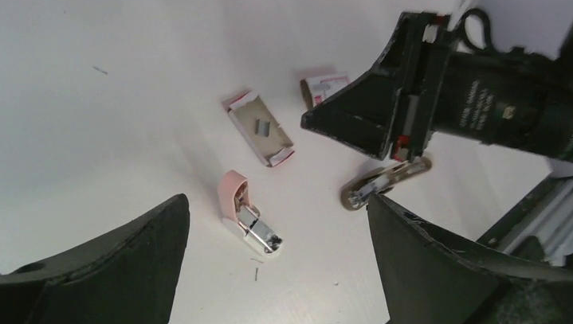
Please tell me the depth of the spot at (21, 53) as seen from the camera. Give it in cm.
27.5 centimetres

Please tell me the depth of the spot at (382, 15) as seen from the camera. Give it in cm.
50.0 centimetres

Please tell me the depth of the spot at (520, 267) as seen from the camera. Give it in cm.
7.2 centimetres

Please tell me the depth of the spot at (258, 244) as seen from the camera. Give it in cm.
32.2 centimetres

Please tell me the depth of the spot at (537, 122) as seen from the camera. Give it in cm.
19.9 centimetres

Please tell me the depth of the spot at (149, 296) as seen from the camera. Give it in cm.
10.3 centimetres

